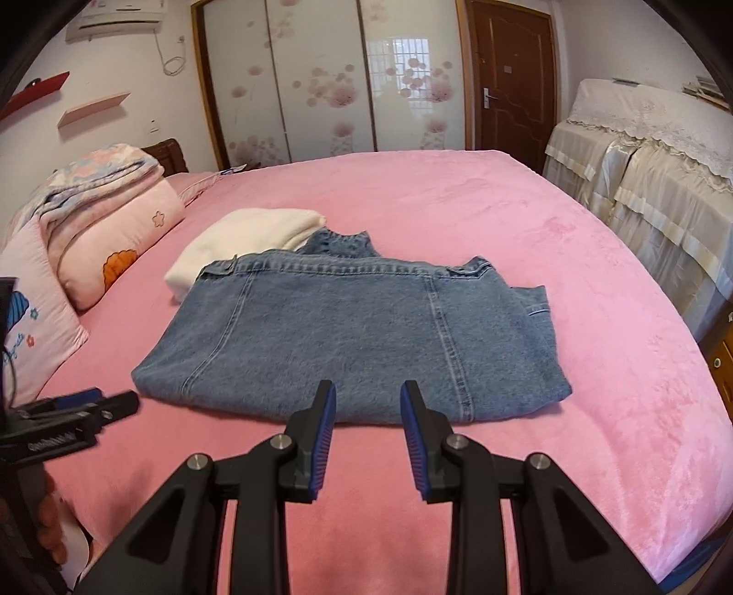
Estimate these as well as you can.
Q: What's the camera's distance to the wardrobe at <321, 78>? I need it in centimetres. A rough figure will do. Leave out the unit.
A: 152
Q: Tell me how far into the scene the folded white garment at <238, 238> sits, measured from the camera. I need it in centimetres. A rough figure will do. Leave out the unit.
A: 51
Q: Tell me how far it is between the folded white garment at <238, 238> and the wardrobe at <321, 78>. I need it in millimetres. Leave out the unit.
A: 1908
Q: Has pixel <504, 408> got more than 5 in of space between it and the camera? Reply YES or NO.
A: YES.
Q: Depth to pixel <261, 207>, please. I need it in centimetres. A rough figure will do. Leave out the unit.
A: 87
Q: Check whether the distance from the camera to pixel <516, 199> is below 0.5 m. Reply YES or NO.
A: NO.
